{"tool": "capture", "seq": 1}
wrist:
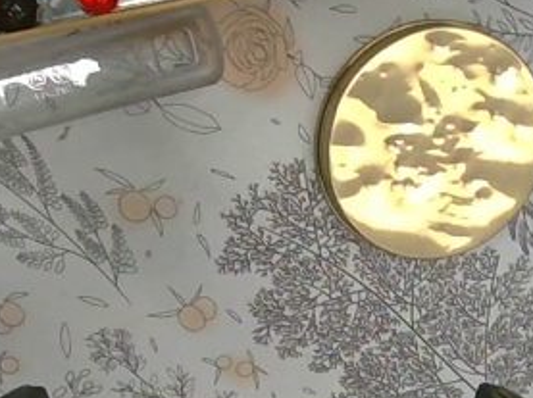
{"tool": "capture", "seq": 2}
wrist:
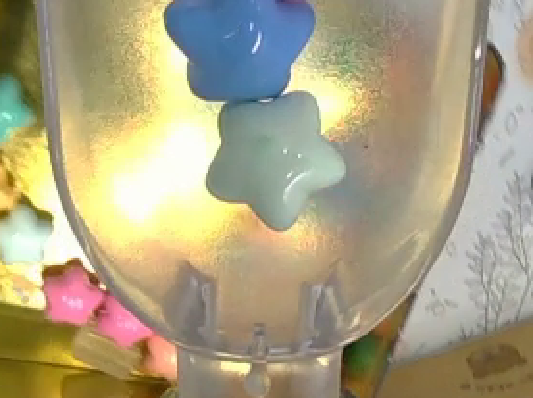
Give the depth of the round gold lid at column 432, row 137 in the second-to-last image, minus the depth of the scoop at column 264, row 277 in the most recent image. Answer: 161 millimeters
